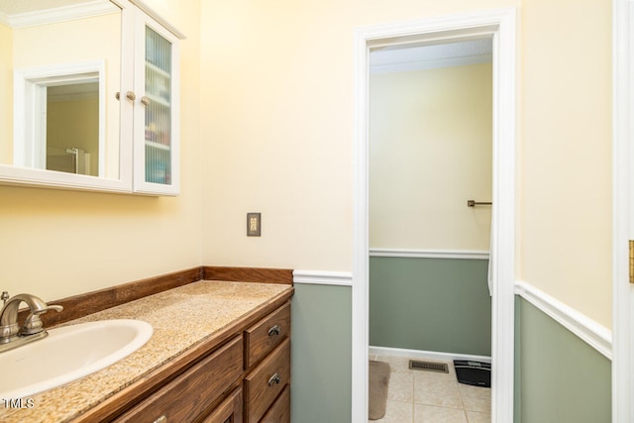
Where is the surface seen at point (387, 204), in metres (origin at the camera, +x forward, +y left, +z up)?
(2.65, -0.62, 0.06)

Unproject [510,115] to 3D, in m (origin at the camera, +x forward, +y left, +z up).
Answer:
(1.37, -0.88, 0.44)

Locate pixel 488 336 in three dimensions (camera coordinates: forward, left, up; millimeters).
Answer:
(2424, -1381, -1003)

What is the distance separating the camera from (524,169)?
1341 mm

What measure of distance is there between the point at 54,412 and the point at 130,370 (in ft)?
0.50

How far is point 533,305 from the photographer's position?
1.22m

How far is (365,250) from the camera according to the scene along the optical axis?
1491 millimetres

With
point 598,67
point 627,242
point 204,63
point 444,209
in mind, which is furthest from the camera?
point 444,209

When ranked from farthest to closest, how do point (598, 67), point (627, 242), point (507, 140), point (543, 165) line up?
1. point (507, 140)
2. point (543, 165)
3. point (598, 67)
4. point (627, 242)

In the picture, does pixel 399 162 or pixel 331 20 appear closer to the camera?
pixel 331 20

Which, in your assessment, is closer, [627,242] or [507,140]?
[627,242]

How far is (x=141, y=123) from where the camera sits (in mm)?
1163

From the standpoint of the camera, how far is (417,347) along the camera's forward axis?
2582mm

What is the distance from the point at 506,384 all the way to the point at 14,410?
1680 mm

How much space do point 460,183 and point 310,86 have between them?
1593mm

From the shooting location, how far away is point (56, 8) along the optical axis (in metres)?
0.94

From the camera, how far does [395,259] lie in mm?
2621

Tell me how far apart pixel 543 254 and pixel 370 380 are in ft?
5.21

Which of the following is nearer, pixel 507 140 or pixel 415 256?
pixel 507 140

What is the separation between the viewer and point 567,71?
0.98 m

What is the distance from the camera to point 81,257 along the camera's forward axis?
1059mm

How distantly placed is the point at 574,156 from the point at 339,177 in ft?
2.94

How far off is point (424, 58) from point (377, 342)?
245 cm
